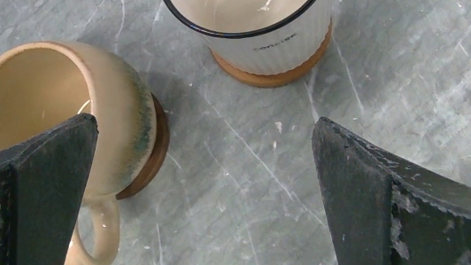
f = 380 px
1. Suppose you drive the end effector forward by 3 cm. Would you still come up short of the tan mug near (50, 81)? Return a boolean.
True
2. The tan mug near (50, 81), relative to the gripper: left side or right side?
It's left for the tan mug near (50, 81).
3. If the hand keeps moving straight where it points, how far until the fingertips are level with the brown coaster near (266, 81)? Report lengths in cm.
8.3 cm in the pointing direction.
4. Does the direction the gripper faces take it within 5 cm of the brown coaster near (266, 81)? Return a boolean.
False
